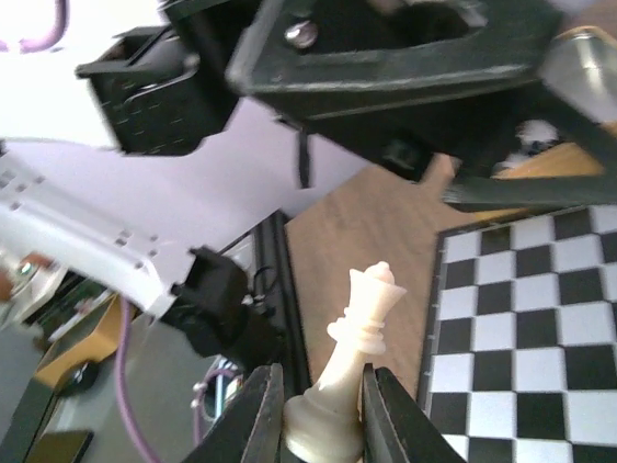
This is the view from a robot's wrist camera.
Report the depth value at the point at x=272, y=147. Give it in cm.
68.9 centimeters.
Is the point at x=590, y=284 further back in the scene than the point at x=118, y=314?
No.
Quick one: depth of the point at x=83, y=158? Give it in cm.
65.9 centimeters.
At what distance from the camera does the point at x=43, y=272 appear? Give it in cm.
119.8 centimeters.
